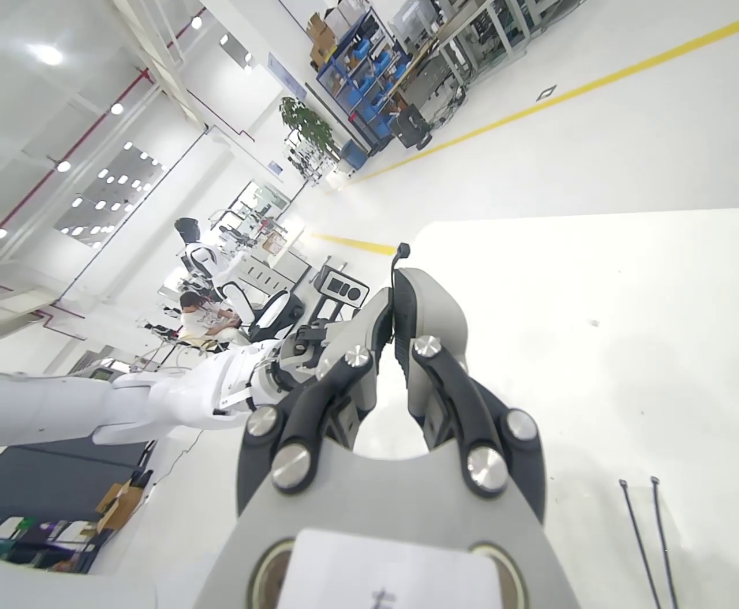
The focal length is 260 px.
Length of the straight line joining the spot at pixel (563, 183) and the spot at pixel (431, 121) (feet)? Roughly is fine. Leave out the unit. 9
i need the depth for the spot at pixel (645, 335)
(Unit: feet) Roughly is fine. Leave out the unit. 1
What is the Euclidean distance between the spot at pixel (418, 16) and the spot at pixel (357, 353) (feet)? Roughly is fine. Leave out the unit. 14
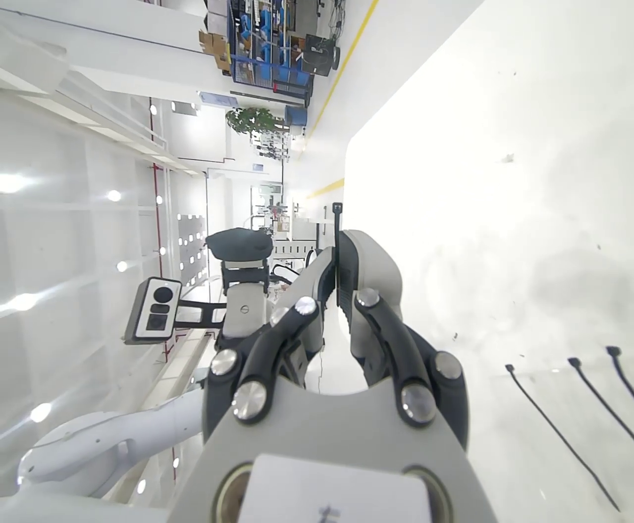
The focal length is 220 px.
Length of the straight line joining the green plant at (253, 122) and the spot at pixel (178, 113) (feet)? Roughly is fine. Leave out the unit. 9
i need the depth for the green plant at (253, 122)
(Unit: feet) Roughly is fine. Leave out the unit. 16
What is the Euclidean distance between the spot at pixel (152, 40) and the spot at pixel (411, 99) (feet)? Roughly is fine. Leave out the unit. 18
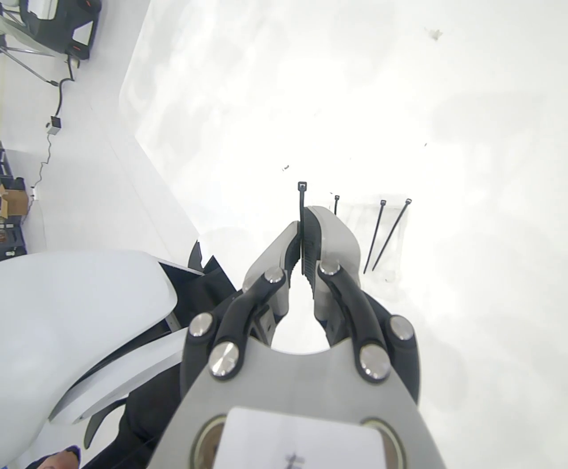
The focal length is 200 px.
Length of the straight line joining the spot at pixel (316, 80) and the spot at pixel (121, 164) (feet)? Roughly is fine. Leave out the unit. 7
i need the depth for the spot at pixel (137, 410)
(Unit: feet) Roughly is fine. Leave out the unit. 2
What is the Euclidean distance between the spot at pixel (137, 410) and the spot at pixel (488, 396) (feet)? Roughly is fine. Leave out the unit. 3
